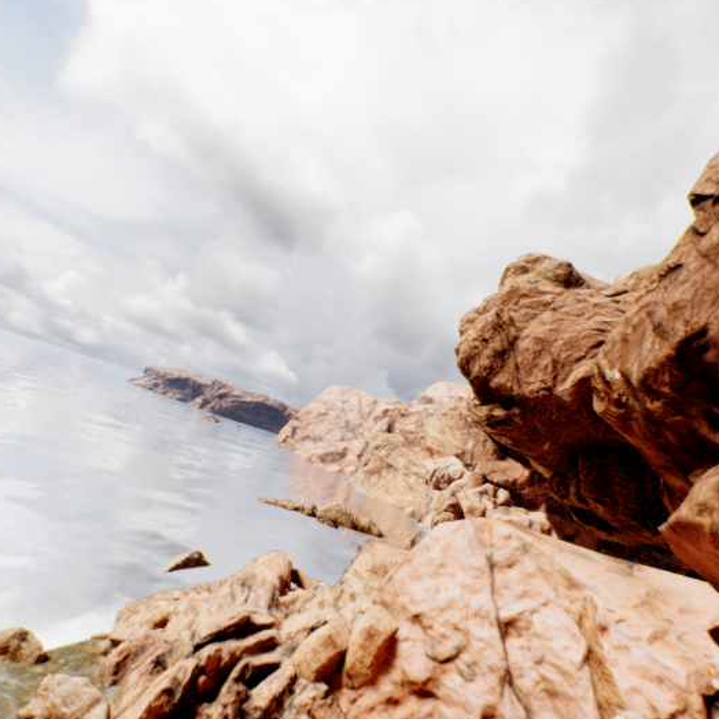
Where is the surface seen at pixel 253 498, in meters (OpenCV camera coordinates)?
(-13.91, 18.38, 56.03)

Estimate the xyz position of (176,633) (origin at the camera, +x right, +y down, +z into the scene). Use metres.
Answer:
(-6.98, 10.47, 15.96)

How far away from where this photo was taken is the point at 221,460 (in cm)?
7803

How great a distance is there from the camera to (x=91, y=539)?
28479 millimetres

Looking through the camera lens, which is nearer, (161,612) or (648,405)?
(648,405)

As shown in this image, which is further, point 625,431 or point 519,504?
point 519,504

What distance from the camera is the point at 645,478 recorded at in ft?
128

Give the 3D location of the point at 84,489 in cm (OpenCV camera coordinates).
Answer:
(-2465, 1174, 3834)

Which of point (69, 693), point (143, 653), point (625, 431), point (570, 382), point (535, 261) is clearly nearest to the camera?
point (69, 693)

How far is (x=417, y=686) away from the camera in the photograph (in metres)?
12.8

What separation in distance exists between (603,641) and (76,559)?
27.7 meters

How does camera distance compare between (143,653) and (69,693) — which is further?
(143,653)

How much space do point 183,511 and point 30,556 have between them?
1773 centimetres

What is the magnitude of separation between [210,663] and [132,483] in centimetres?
3750

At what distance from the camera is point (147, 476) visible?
49609 mm

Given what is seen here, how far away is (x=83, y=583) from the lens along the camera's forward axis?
22.9 metres

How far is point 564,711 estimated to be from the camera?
10750mm

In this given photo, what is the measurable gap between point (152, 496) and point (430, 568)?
37549mm

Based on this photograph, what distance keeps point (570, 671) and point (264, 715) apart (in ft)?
29.0

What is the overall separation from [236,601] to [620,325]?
1728cm

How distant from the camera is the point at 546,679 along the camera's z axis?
11.3 meters

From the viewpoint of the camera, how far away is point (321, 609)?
1581 cm

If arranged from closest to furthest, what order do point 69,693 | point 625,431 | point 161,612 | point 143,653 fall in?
point 69,693, point 625,431, point 143,653, point 161,612
